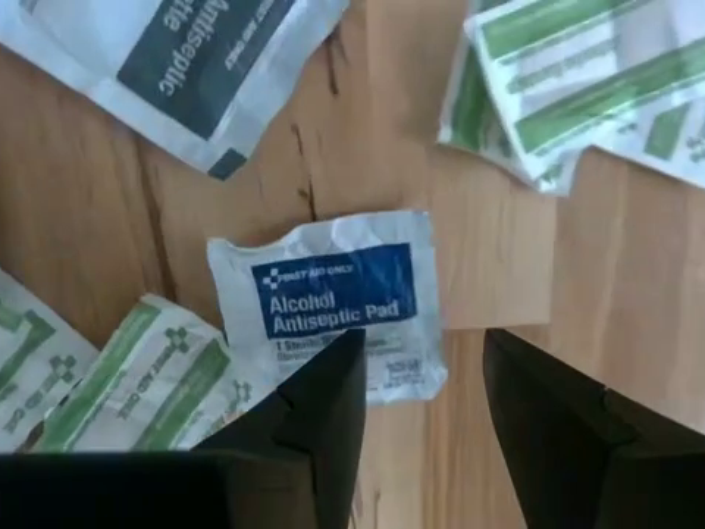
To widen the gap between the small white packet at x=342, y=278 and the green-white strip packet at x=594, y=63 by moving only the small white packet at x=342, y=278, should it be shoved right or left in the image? left
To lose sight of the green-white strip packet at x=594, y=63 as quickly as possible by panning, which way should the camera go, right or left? left
